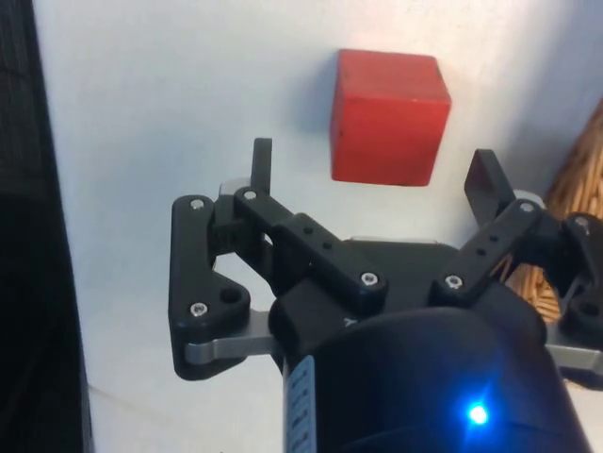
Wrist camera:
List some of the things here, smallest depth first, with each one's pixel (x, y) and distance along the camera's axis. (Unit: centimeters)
- red cube: [391, 110]; 26.0 cm
- brown wicker basket: [578, 186]; 27.3 cm

